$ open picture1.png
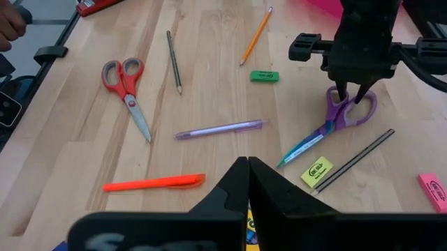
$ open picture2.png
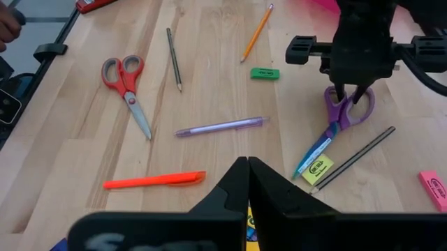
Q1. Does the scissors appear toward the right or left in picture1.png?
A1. Right.

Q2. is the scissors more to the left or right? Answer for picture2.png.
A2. Left.

